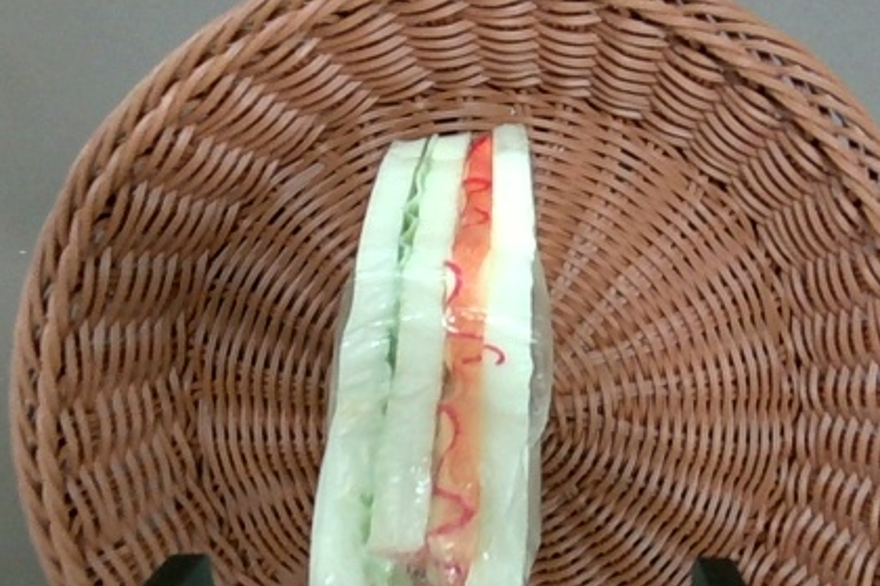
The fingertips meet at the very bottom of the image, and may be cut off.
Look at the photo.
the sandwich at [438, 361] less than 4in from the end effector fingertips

Yes.

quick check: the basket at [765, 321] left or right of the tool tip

Right.

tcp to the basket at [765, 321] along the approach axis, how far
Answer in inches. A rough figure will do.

5in.

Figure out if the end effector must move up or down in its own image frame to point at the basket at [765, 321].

Up.

